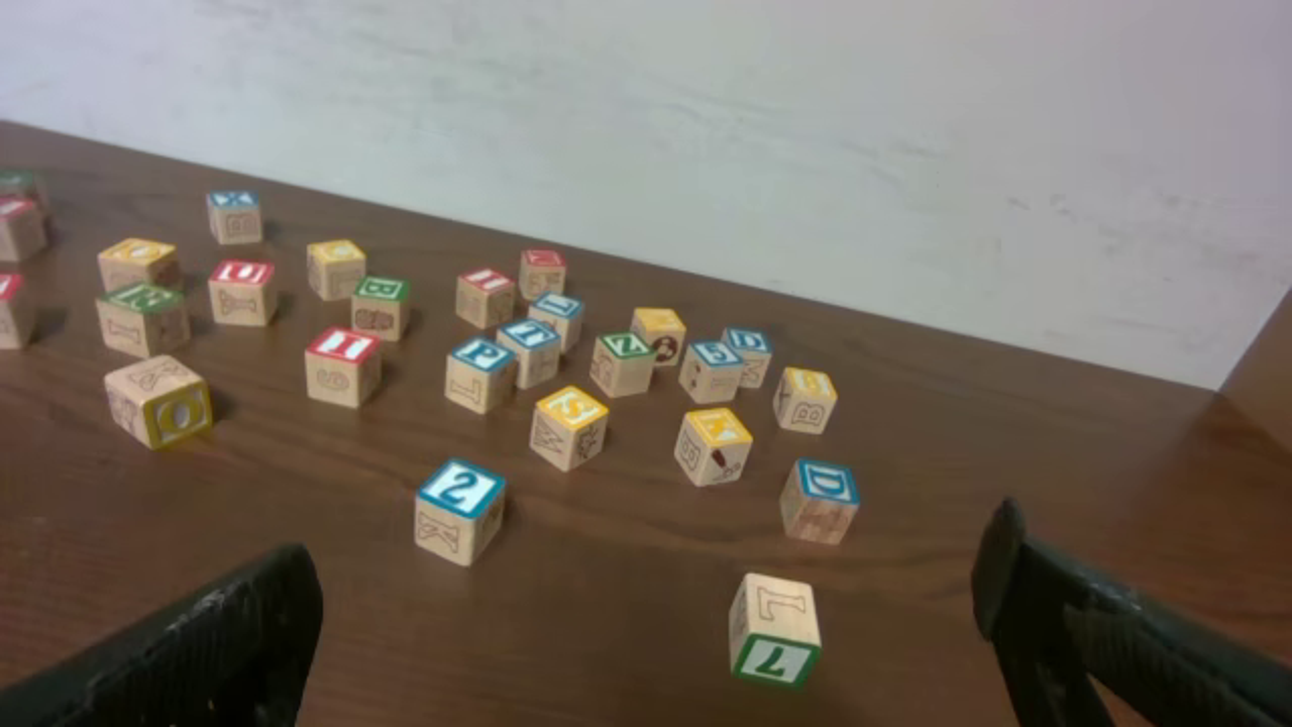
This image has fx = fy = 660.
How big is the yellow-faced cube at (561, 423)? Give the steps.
Real size ≈ 4.6 cm
Edges: (535, 406), (601, 450)
Size in the image = √((601 - 535)² + (450 - 406)²) = 79 px
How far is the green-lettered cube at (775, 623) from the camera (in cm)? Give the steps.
Real size ≈ 4.1 cm
Edges: (766, 680), (783, 581)
Size in the image = √((783 - 766)² + (680 - 581)²) = 100 px
Distance = focal length · real size / size in the image = 660 · 4.1 / 100 = 27.1 cm
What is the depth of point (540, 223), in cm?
60.2
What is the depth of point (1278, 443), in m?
0.577
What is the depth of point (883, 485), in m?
0.408
